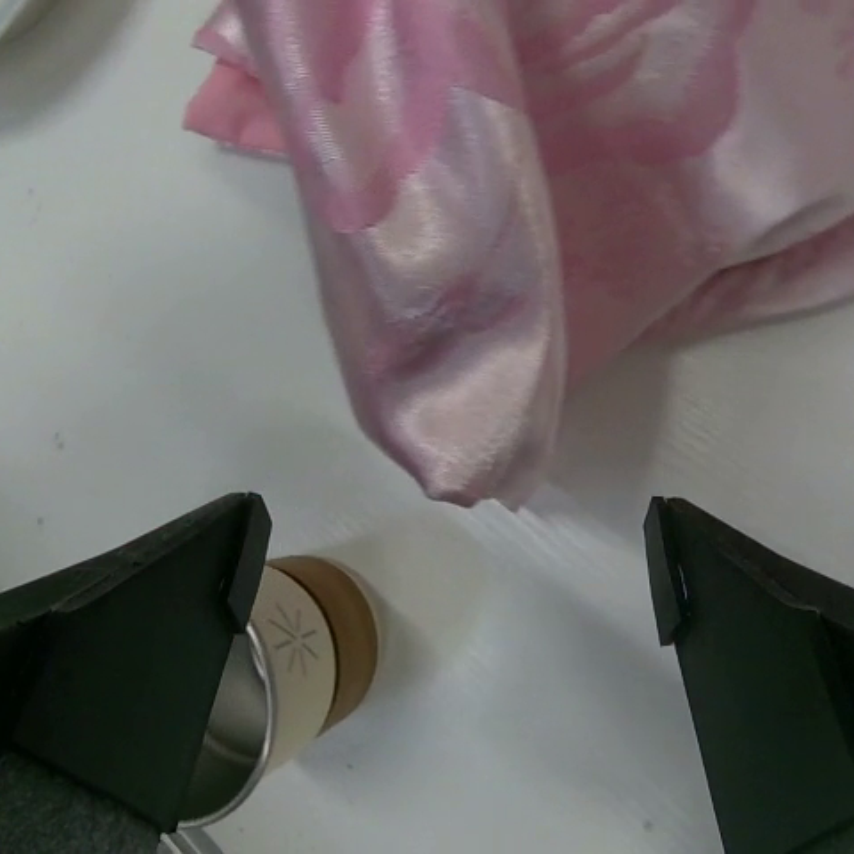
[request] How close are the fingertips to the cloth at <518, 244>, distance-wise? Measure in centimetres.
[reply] Approximately 5.8 centimeters.
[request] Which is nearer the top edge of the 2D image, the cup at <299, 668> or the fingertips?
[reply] The fingertips.
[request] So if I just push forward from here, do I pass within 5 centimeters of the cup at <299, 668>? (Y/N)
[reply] N
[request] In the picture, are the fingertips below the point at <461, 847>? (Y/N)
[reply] N.
